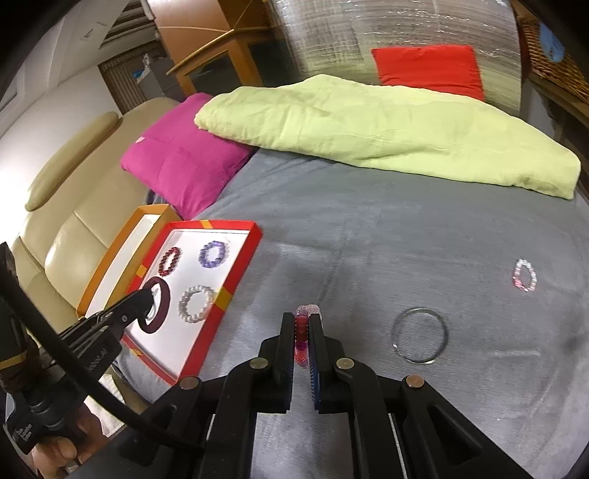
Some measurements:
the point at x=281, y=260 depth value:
325 millimeters.
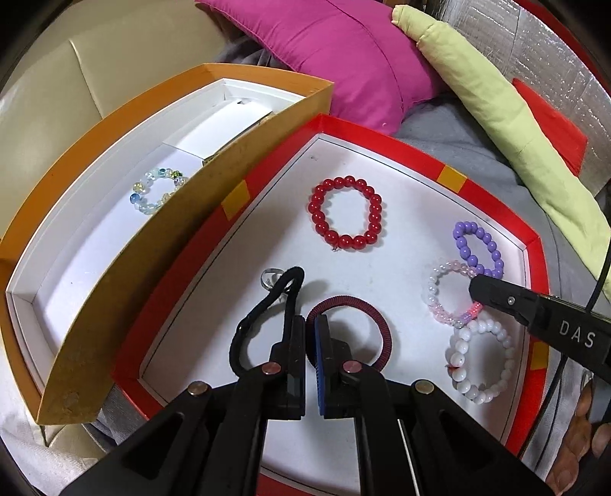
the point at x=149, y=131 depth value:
172 millimeters.
